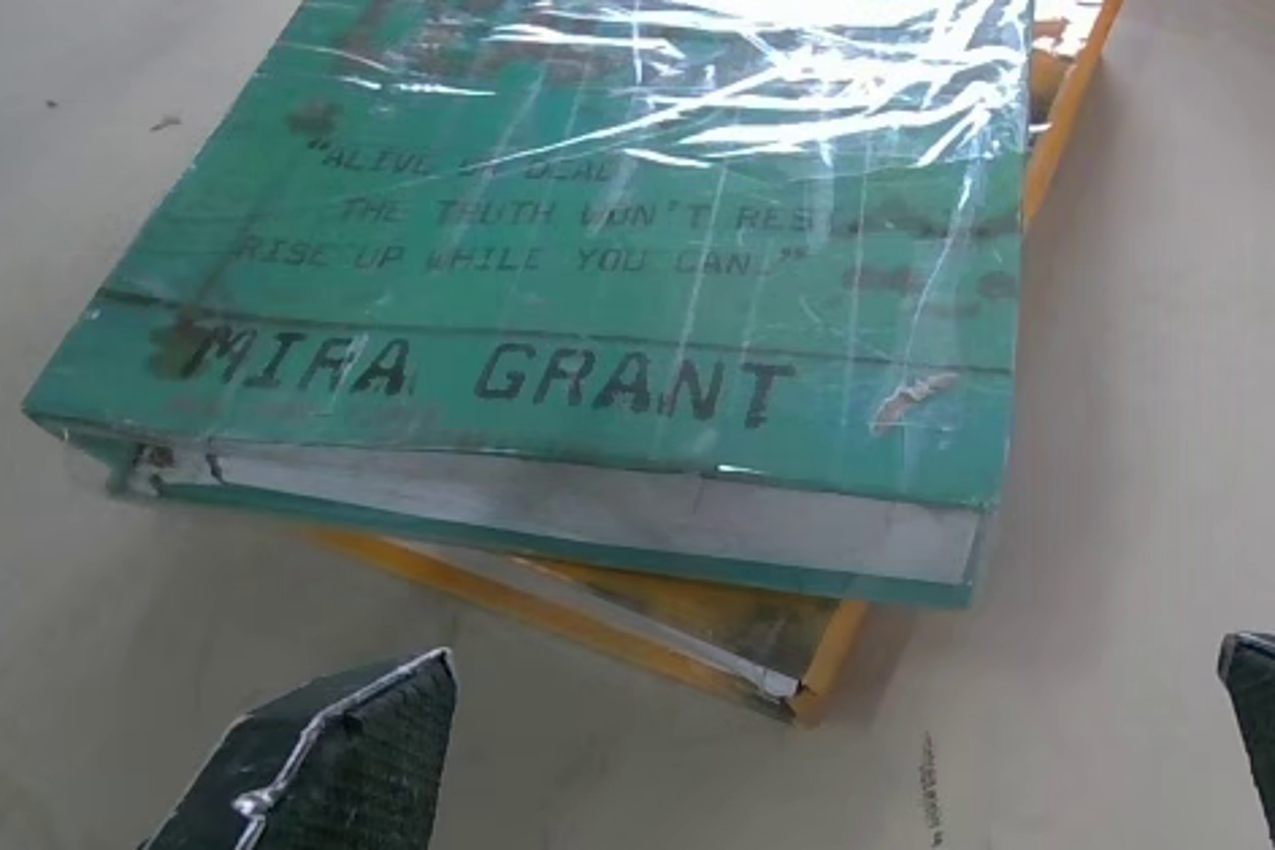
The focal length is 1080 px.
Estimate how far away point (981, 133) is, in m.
0.21
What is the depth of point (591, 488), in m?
0.18
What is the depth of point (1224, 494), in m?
0.21
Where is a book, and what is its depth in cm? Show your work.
Pixel: (596, 234)
Edge pixels: (167, 198), (1017, 258)
Size in the image = sqrt((1017 - 167)^2 + (258 - 198)^2) = 852 px
Actual size: about 16.6 cm
Depth = focal length * actual size / size in the image = 1080 * 16.6 / 852 = 21.0 cm
